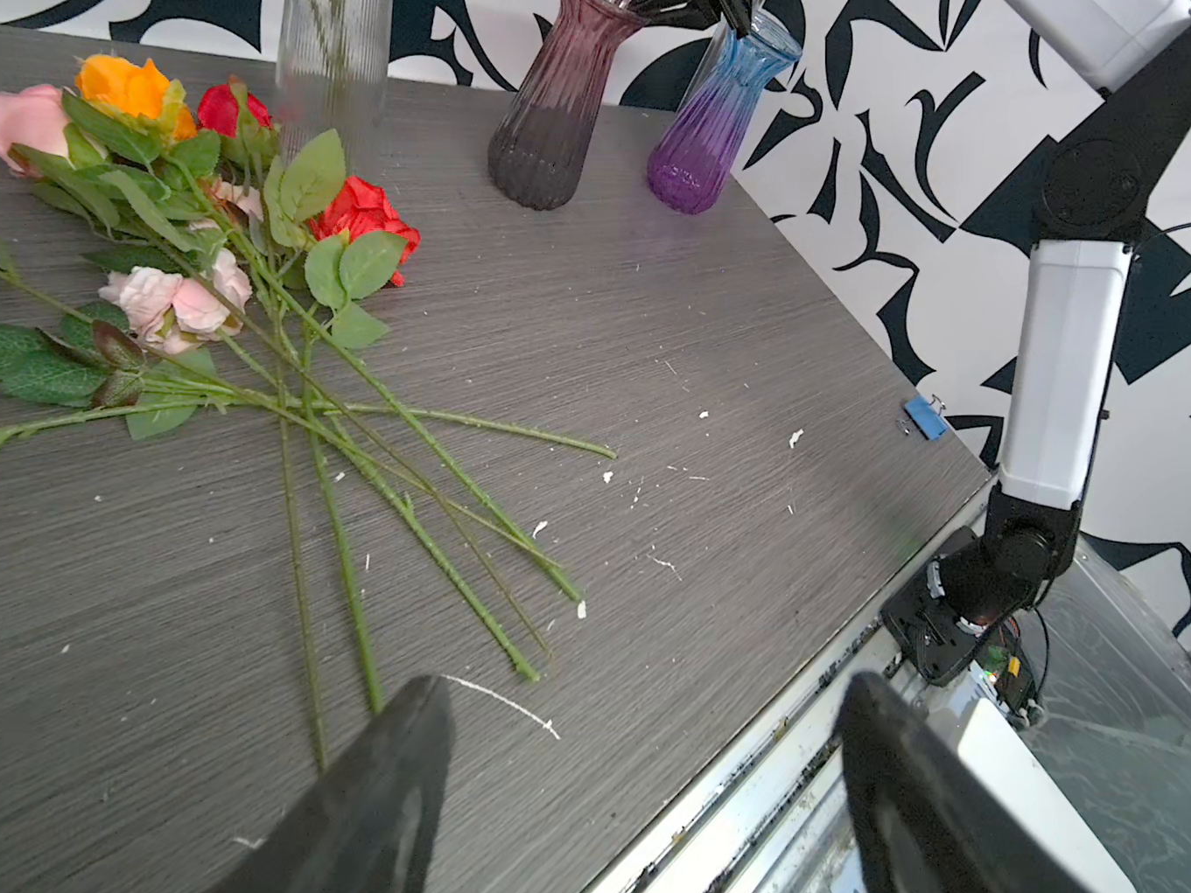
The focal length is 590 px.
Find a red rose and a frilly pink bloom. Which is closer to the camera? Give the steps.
Red rose: pixel (358, 214), depth ≈ 43.9 cm
Frilly pink bloom: pixel (25, 116), depth ≈ 36.2 cm
Comparison: 36.2 < 43.9
Closer to the camera: frilly pink bloom
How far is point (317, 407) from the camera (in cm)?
39.1
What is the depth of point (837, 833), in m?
0.38
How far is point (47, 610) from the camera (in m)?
0.28
